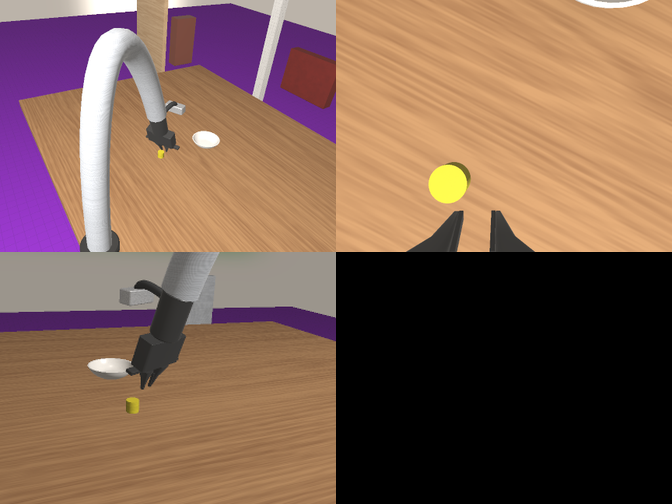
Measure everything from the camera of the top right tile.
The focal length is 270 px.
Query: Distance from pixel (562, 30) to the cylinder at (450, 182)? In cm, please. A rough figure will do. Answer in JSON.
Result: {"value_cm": 12}
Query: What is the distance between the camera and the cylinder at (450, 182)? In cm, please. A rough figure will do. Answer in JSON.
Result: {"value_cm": 15}
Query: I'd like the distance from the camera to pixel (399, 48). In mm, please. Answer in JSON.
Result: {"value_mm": 173}
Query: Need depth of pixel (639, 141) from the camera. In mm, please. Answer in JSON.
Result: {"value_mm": 172}
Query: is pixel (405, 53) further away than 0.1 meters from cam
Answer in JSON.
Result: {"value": true}
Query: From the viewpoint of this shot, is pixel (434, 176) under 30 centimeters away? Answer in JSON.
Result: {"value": true}
